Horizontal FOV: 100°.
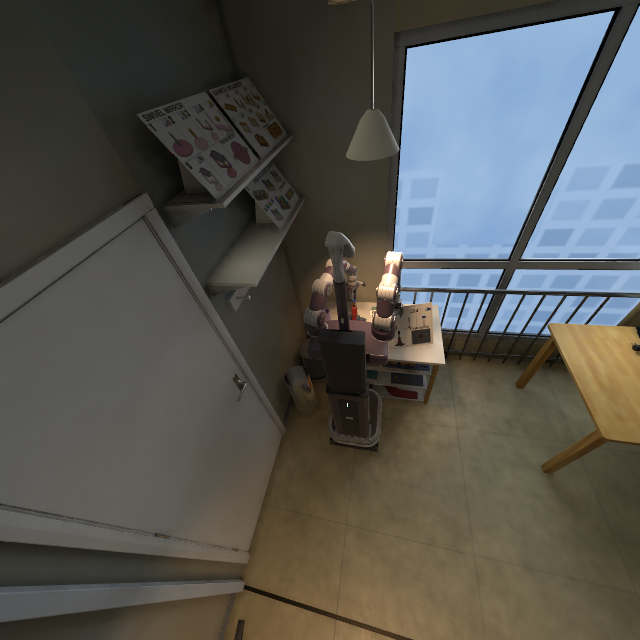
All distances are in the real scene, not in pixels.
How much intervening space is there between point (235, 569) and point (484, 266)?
103.02 inches

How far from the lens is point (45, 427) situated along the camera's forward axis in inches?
26.70

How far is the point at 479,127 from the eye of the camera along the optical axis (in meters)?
1.72

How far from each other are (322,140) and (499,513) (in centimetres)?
261.3

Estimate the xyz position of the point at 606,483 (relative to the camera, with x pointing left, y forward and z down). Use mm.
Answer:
(-1938, 1802, 1106)

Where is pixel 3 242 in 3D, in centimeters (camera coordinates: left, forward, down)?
(70.3, 59.2, -17.2)

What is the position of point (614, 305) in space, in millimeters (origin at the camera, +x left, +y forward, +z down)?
(-2694, 2437, -133)

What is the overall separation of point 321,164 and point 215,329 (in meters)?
1.17

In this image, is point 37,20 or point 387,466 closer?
point 37,20

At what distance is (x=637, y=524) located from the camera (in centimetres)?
164.7

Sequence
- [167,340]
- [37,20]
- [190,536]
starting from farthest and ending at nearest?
[190,536] → [167,340] → [37,20]

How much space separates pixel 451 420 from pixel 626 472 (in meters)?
1.10

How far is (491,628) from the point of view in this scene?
4.756ft

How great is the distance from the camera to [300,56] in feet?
4.24

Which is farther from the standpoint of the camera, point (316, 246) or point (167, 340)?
point (316, 246)

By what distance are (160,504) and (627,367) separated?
2537mm

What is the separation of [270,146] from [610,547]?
9.846 feet

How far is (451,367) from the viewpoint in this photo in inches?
100.70

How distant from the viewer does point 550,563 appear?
1585 millimetres

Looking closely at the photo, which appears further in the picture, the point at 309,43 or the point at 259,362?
the point at 259,362

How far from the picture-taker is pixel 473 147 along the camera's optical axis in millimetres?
1805

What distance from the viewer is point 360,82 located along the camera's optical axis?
4.316 ft

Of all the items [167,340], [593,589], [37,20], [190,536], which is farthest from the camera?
[593,589]
